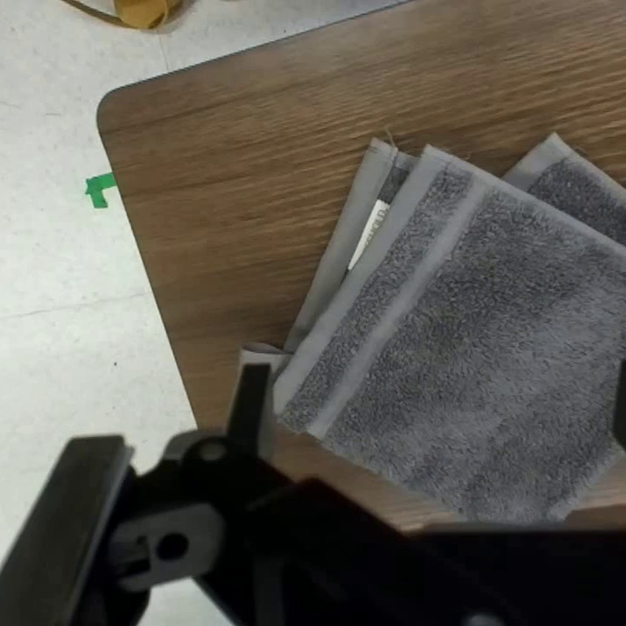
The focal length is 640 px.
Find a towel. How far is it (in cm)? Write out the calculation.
Location: (446, 381)
Opposite edges: (419, 490), (590, 226)
Apparent size = √((590 − 419)² + (490 − 226)²) = 315 px
Real size ≈ 17.2 cm
Distance = focal length × real size / apparent size = 640 × 17.2 / 315 = 34.9 cm
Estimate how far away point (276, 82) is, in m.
0.328
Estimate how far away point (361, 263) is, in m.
0.329
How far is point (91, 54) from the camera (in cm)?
108.8
